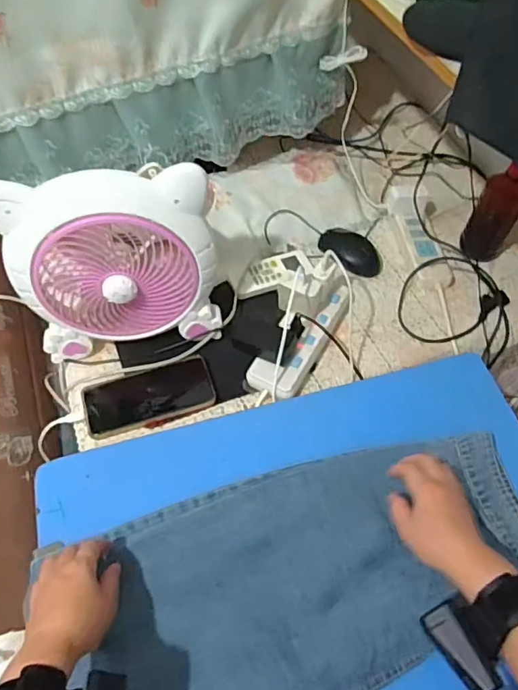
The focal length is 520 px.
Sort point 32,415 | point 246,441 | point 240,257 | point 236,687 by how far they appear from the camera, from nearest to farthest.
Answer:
point 236,687 → point 246,441 → point 240,257 → point 32,415

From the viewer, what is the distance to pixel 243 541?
56.1 cm

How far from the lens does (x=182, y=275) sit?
65.6 cm

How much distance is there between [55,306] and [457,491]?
19.86 inches

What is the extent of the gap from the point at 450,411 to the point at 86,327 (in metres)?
0.49

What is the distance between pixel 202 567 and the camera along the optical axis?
552 mm

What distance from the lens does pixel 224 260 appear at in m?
0.80

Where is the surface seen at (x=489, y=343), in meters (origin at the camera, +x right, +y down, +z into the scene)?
(0.354, -0.001, 0.763)

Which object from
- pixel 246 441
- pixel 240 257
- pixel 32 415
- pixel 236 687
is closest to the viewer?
pixel 236 687

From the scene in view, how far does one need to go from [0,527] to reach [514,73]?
98.8 cm

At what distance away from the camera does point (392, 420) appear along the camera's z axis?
68.1 centimetres

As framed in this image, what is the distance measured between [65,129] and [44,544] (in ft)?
1.77

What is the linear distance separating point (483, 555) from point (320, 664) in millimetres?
188

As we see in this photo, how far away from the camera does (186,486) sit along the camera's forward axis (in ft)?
2.16

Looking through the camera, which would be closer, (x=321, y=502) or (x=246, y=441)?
(x=321, y=502)

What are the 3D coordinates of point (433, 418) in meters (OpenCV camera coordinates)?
(0.233, 0.099, 0.671)

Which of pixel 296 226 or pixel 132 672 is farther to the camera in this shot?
pixel 296 226

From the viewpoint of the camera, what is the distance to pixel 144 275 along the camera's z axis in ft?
2.10

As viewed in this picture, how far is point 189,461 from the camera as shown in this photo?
665 millimetres

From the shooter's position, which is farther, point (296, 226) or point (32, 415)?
point (32, 415)

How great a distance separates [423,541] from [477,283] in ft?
1.56

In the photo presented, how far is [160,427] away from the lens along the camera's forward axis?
677 mm

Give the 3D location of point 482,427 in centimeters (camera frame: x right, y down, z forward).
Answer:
(29.1, 10.7, 64.8)
